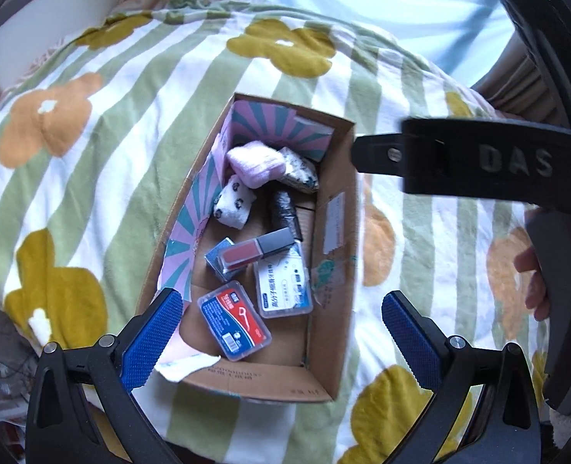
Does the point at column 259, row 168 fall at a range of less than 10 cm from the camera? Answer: Nope
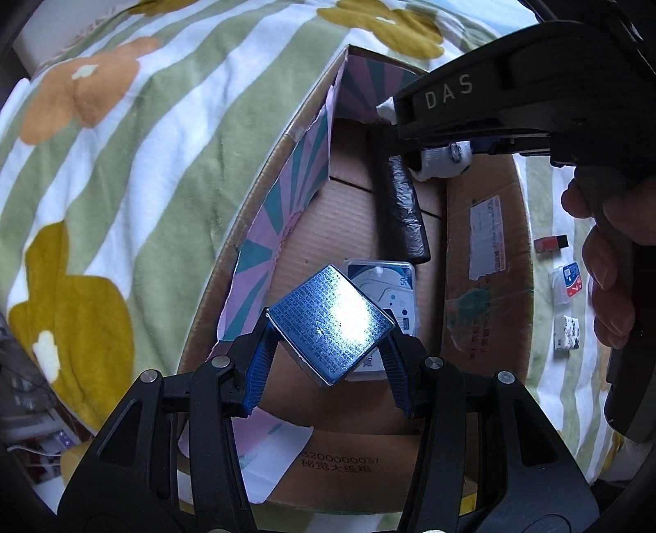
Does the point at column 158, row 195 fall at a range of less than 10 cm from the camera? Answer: Nope
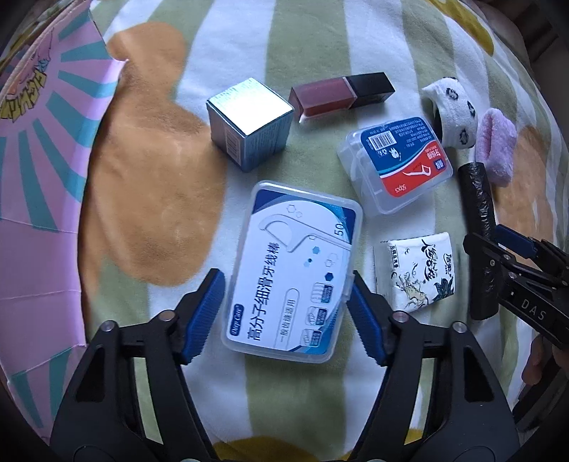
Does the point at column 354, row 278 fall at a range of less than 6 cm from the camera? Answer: Nope
